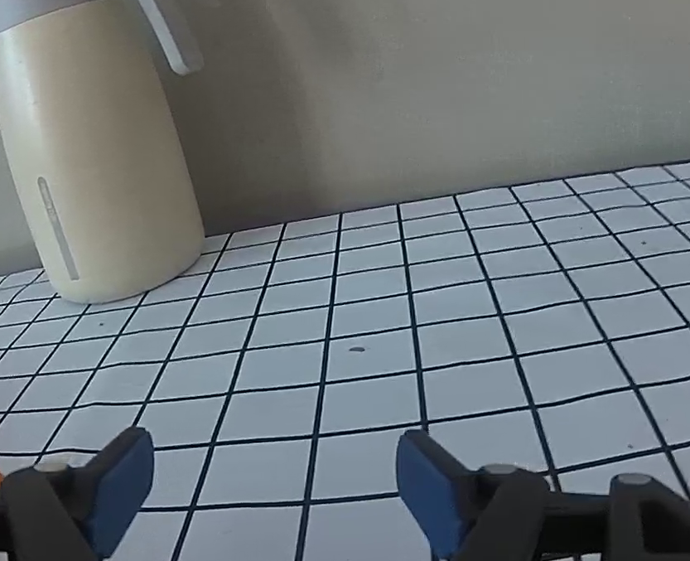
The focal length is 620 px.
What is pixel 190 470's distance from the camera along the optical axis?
0.25 metres

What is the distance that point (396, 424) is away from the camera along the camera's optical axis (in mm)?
258

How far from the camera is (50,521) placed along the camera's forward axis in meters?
0.07

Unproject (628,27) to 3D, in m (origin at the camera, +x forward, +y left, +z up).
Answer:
(0.462, -0.248, 0.216)

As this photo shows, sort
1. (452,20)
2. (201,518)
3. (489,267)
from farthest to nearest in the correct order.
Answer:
1. (452,20)
2. (489,267)
3. (201,518)

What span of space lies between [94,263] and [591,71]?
1.408 feet

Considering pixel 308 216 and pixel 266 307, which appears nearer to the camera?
pixel 266 307

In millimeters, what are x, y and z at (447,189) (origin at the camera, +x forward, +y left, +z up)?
(529, -90, 79)

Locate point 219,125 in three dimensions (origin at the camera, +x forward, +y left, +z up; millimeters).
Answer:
(514, 107, 134)

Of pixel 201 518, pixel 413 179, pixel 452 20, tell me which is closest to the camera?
pixel 201 518

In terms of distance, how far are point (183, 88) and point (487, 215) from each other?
274 mm

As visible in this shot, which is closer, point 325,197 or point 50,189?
point 50,189

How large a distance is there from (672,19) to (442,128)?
0.24 metres

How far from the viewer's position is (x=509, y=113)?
1.639 ft

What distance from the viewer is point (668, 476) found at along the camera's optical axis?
7.70 inches

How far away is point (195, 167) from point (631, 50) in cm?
40.0

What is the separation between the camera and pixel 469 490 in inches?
3.72

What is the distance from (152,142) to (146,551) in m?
0.30

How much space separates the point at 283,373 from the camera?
311 millimetres

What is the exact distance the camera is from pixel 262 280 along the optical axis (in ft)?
1.37

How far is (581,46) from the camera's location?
47.2 centimetres

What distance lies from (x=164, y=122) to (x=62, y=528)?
40.2 centimetres

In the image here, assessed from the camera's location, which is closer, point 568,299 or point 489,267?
point 568,299
